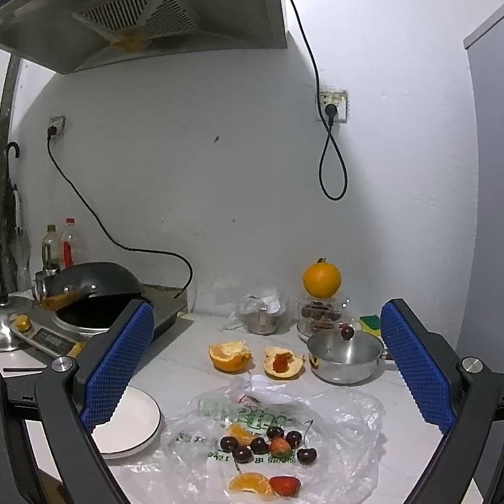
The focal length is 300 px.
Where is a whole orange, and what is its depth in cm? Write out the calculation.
Pixel: (321, 279)
Edges: (307, 292), (337, 268)
Apparent span = √((337 − 307)² + (292 − 268)²) = 38 px
Physical span ≈ 9.2 cm
Distance from the camera = focal length × physical span ÷ apparent span = 300 × 9.2 ÷ 38 = 72.6 cm
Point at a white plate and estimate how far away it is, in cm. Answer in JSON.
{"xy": [135, 421], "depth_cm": 38.4}
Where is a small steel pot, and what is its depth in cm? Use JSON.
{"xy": [338, 361], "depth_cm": 55.2}
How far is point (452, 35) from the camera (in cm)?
75.5
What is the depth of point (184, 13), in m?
0.696
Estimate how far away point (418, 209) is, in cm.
81.5
